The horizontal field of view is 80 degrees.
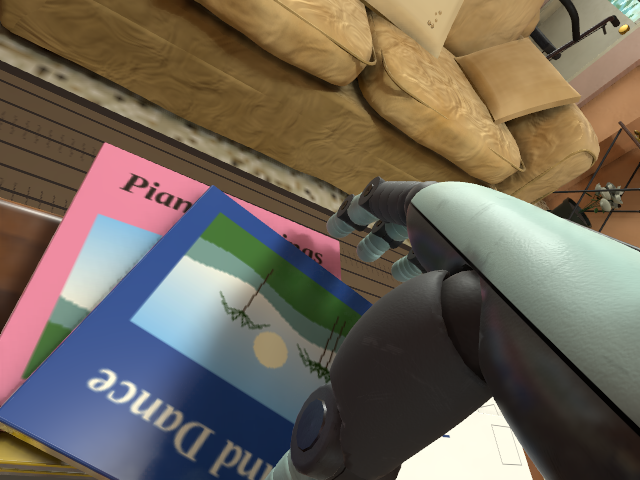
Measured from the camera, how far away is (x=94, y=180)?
170mm

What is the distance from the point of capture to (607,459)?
4.5cm

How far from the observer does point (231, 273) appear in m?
0.17

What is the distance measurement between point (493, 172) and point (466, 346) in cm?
122.2

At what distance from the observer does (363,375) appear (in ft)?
0.26

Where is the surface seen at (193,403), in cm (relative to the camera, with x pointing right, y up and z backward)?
(-4.5, -5.8, -13.5)

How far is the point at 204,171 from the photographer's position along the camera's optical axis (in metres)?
0.97

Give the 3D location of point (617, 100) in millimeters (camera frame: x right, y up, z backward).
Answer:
(1787, 838, -2289)

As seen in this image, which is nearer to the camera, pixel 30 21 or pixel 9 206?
pixel 9 206

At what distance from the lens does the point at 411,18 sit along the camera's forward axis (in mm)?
1114

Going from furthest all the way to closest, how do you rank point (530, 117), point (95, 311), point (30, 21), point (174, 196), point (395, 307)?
point (530, 117)
point (30, 21)
point (174, 196)
point (95, 311)
point (395, 307)

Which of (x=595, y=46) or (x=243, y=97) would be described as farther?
(x=595, y=46)

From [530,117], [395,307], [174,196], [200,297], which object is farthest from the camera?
[530,117]

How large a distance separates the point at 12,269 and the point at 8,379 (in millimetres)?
83

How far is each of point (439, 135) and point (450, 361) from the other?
1.07 meters

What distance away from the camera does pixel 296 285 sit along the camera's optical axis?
0.630 ft

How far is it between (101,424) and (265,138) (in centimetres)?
101.3

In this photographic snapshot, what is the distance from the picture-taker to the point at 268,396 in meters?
0.15

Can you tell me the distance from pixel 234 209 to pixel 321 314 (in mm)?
69

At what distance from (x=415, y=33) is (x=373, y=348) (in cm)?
128.0

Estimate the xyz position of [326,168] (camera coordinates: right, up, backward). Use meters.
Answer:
(0.020, 0.219, -1.168)

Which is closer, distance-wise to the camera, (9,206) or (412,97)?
(9,206)

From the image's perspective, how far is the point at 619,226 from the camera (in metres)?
2.27
